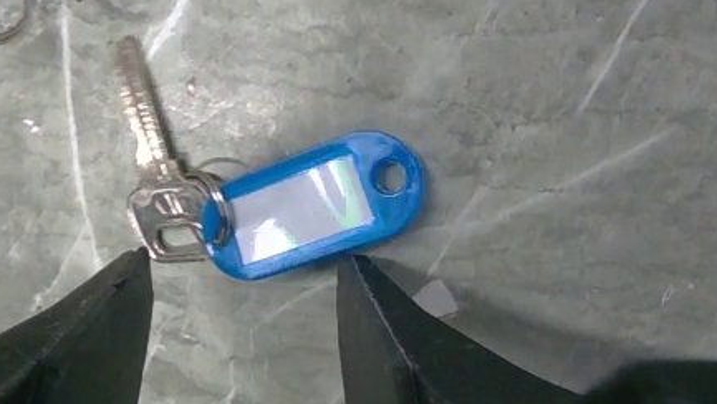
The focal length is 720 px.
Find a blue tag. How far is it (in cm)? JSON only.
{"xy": [325, 204], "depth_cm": 14.6}
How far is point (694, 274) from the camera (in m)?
0.131
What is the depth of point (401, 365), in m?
0.084
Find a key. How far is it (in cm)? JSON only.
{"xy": [169, 196], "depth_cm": 16.5}
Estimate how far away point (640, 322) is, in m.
0.138
